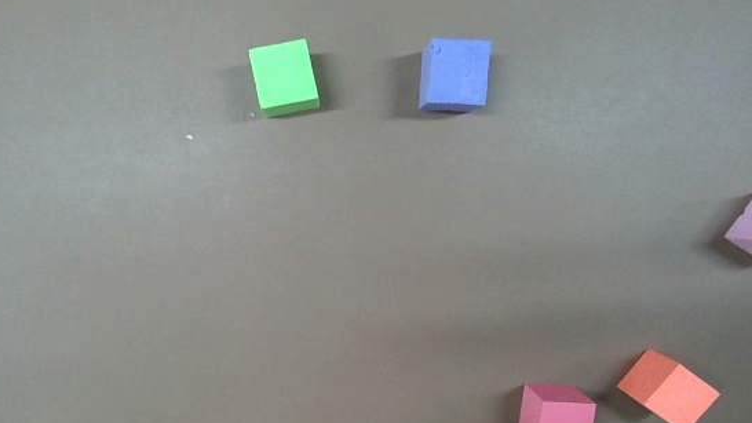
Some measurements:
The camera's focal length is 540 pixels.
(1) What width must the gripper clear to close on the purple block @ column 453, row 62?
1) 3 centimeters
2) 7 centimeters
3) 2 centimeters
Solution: 2
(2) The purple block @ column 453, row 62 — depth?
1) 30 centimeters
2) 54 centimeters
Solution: 2
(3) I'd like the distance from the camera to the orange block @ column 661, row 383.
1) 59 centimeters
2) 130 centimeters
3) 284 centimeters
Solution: 1
